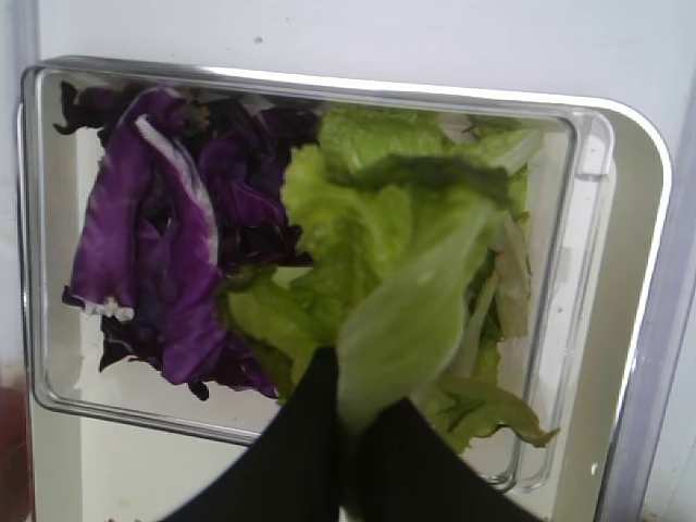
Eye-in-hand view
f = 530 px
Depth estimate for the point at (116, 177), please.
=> The camera is 20.7 centimeters from the point at (116, 177).
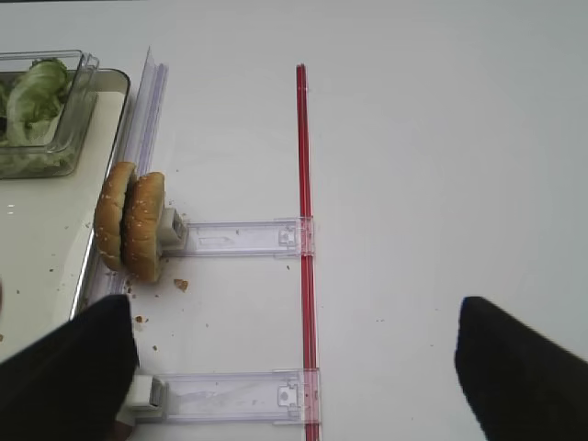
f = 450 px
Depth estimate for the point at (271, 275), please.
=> The camera is 39.2 centimeters from the point at (271, 275).
